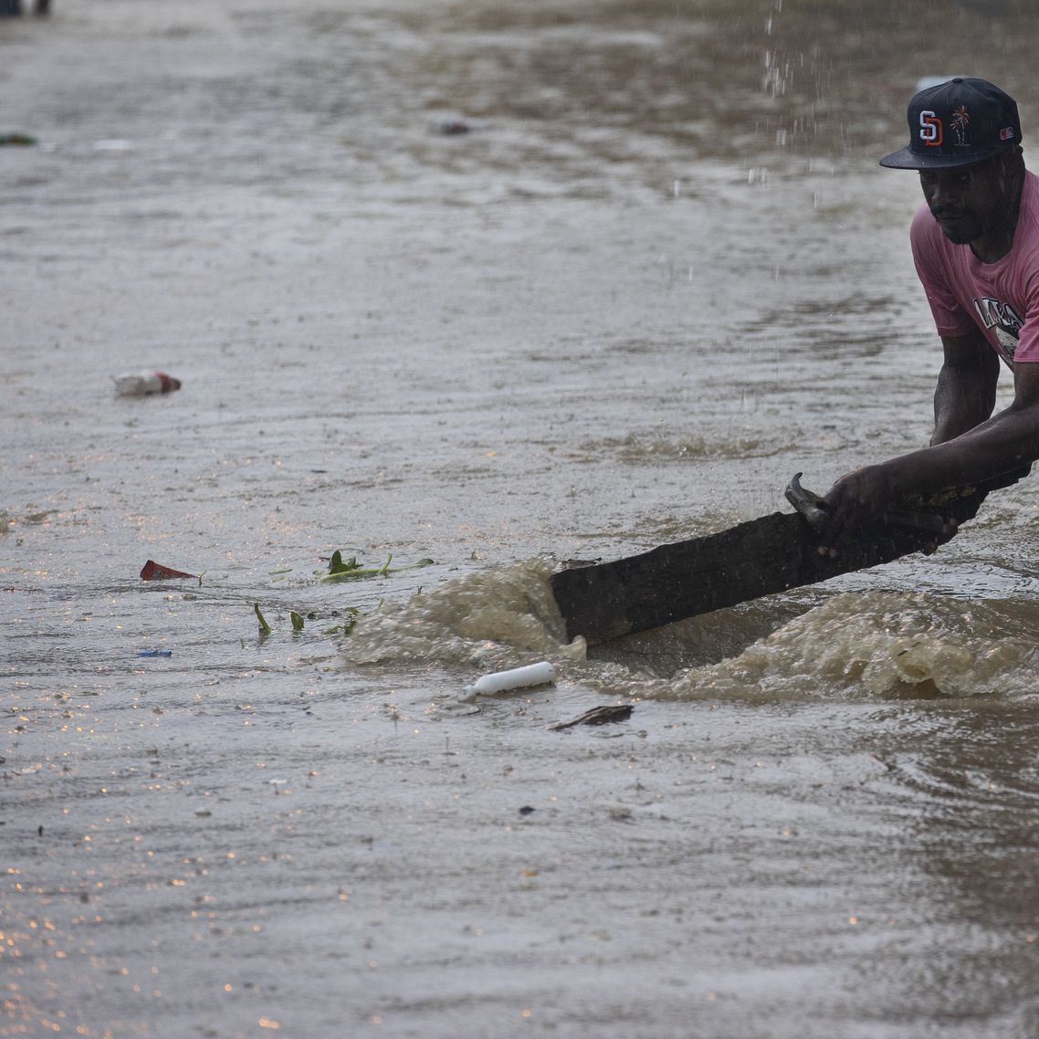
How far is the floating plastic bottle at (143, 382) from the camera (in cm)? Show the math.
Edges: (115, 388), (181, 380)
Physical size ~ 22.7 cm
Apparent size = sqrt((181 - 115)**2 + (388 - 380)**2) = 66 px
Focal length ~ 5150 px
Distance = focal length * physical size / apparent size = 5150 * 22.7 / 66 = 1771.3 cm
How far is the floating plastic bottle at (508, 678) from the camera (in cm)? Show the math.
Edges: (465, 690), (555, 672)
Physical size ~ 19.5 cm
Apparent size = sqrt((555 - 465)**2 + (690 - 672)**2) = 92 px
Distance = focal length * physical size / apparent size = 5150 * 19.5 / 92 = 1091.6 cm
